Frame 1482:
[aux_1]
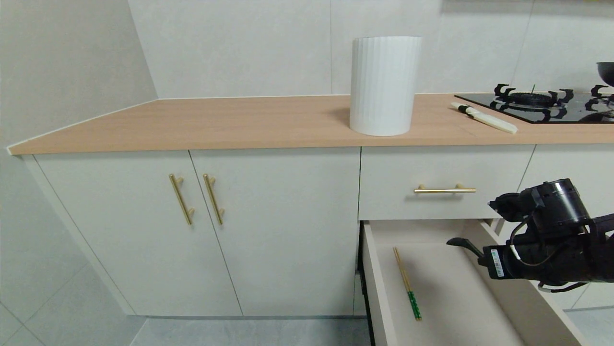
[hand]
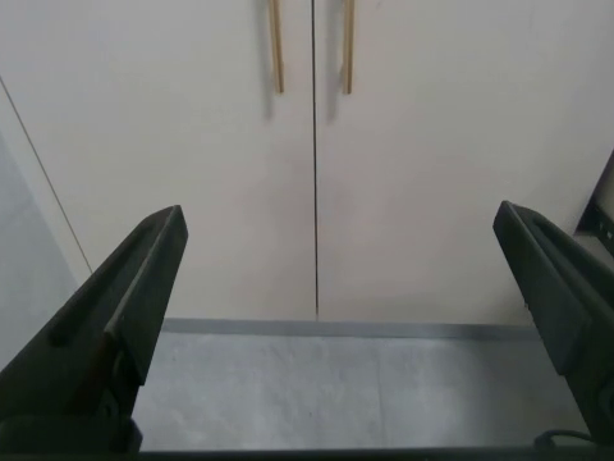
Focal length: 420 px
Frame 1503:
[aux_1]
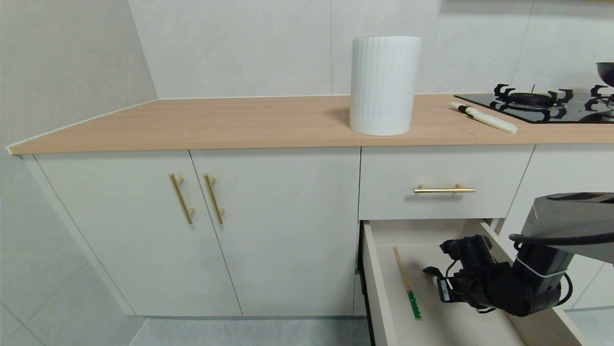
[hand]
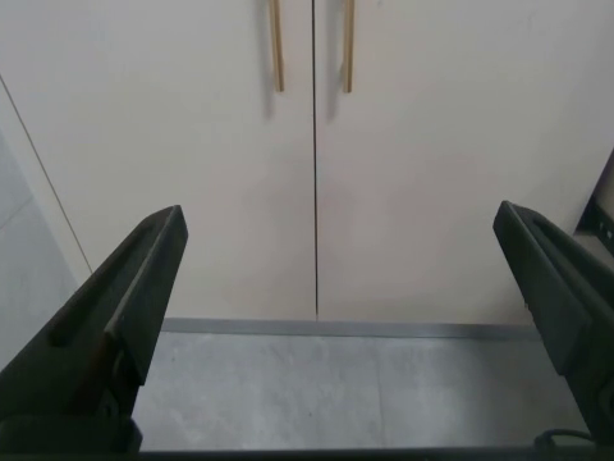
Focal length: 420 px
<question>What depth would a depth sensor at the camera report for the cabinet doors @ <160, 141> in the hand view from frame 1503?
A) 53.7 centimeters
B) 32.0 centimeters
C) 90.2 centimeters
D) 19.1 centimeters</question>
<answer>A) 53.7 centimeters</answer>
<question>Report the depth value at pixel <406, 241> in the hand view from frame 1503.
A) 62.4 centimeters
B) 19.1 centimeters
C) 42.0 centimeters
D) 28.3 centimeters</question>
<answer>A) 62.4 centimeters</answer>
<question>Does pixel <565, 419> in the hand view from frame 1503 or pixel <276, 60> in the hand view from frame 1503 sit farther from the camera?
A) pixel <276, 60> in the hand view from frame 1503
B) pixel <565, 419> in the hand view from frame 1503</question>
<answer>B) pixel <565, 419> in the hand view from frame 1503</answer>
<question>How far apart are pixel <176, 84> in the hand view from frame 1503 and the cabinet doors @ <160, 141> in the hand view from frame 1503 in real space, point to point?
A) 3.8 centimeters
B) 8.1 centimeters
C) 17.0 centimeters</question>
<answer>B) 8.1 centimeters</answer>
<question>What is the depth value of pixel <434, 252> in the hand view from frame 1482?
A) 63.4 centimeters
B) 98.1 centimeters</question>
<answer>A) 63.4 centimeters</answer>
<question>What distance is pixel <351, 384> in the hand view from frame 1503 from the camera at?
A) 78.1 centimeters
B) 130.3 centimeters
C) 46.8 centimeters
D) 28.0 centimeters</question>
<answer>A) 78.1 centimeters</answer>
